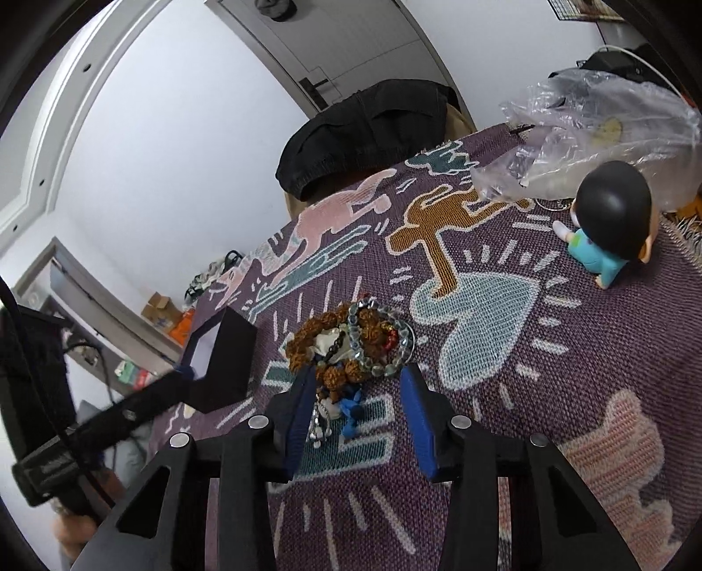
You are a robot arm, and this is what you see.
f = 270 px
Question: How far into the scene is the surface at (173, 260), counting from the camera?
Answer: That's 1929 millimeters.

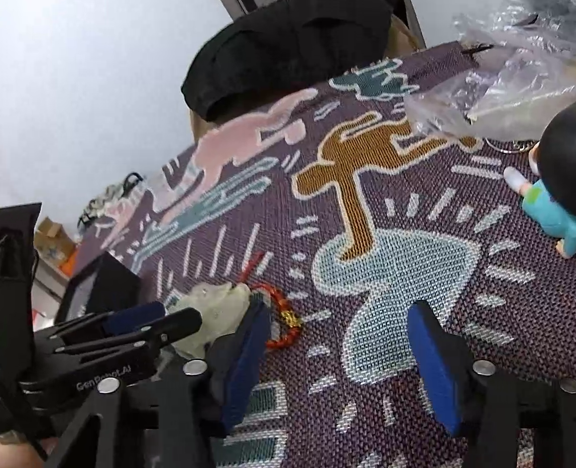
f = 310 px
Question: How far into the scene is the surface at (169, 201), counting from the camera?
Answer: That's 453 millimeters.

